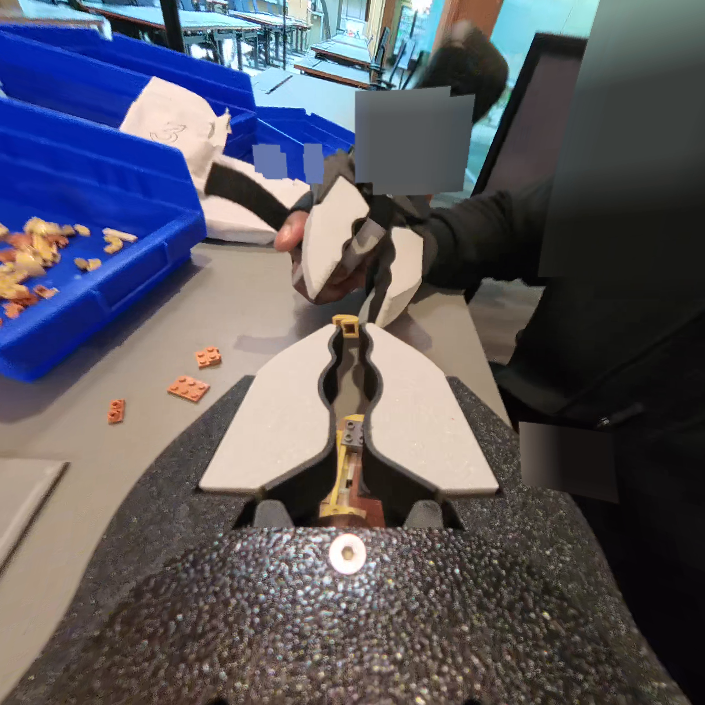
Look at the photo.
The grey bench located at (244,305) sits 11.7 inches from the camera.
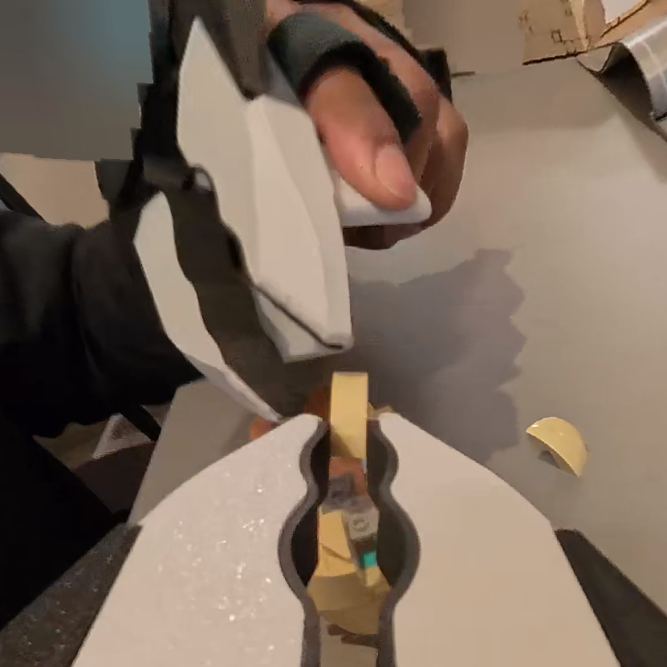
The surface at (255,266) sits 5.9 inches from the camera.
